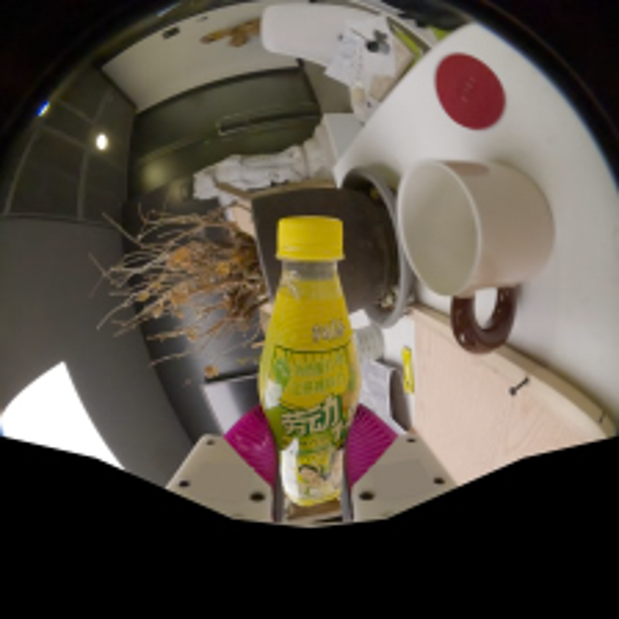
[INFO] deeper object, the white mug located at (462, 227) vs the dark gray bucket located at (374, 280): dark gray bucket
